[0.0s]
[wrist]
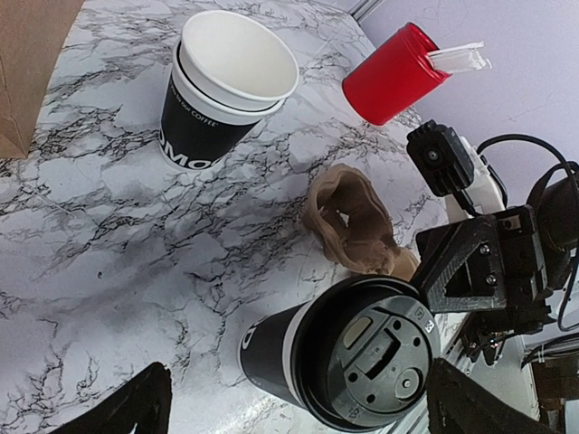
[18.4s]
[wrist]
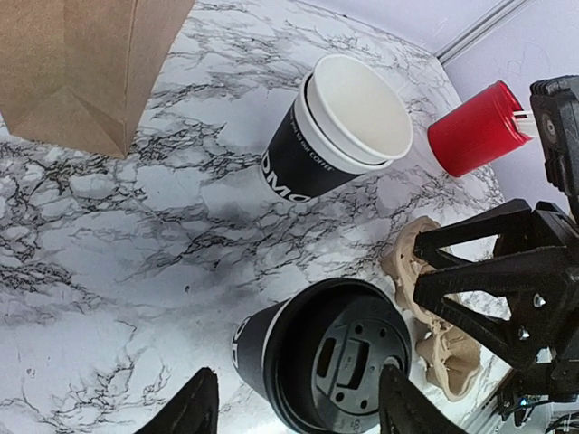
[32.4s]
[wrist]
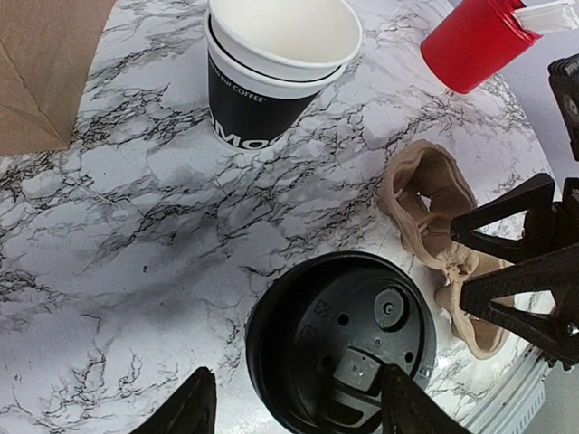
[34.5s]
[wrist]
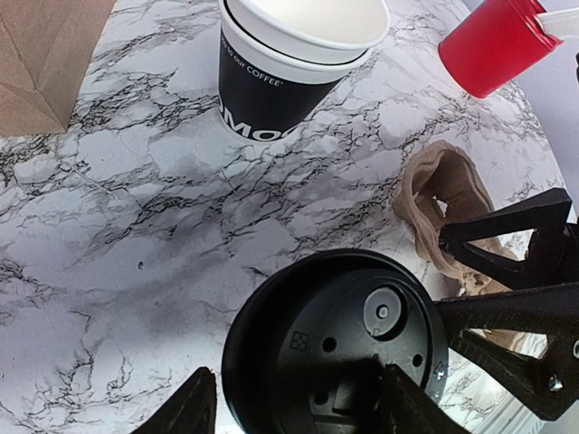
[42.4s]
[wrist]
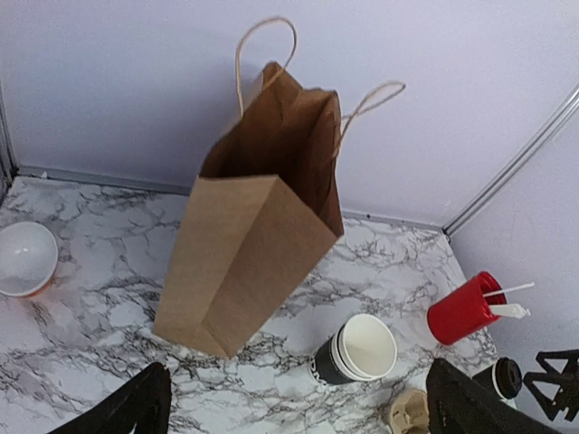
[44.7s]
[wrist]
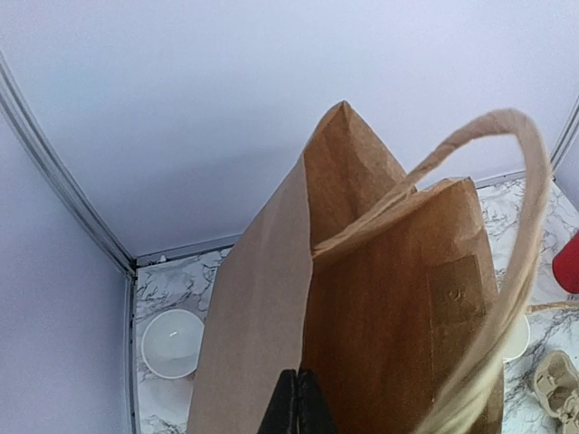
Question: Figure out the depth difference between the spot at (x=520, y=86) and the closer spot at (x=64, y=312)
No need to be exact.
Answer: 5 in.

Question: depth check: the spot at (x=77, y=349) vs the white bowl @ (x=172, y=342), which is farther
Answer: The white bowl @ (x=172, y=342).

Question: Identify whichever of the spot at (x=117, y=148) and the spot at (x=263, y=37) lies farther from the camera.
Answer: The spot at (x=117, y=148).

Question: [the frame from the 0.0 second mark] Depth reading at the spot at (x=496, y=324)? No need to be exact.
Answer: 17 in.

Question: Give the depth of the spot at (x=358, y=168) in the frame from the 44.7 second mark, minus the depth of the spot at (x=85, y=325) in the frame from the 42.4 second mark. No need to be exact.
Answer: -7 in.

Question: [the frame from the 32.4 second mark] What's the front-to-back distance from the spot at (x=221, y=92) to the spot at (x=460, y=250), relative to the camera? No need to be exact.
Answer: 3 in.

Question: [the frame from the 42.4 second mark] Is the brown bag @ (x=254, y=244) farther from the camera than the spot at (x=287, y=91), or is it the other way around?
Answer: The spot at (x=287, y=91).

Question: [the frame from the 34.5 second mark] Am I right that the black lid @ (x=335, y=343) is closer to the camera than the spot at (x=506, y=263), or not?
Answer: Yes.

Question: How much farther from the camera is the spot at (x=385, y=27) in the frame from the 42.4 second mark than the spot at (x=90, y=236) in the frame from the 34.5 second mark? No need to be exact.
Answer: 9 in.

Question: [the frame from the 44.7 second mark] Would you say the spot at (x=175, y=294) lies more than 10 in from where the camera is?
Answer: Yes.

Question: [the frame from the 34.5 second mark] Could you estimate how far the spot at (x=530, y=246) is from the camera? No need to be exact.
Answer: 6 in.

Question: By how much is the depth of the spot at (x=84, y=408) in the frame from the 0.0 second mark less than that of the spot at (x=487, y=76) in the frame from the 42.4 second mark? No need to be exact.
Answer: 13 in.

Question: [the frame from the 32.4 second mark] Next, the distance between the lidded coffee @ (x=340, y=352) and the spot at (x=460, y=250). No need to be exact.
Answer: 7 in.

